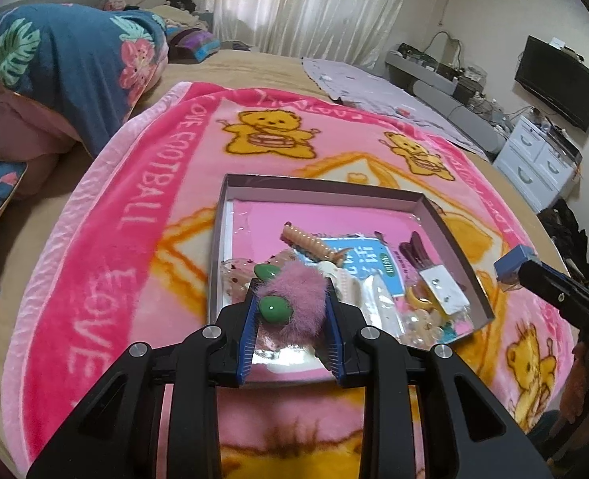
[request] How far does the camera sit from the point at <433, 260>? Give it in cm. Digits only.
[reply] 30.7
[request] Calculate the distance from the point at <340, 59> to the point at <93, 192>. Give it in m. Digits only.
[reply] 2.840
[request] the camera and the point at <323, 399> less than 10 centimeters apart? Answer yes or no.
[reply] no
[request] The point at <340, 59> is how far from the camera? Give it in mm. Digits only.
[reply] 2168
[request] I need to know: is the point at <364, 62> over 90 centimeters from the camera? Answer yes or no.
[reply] yes
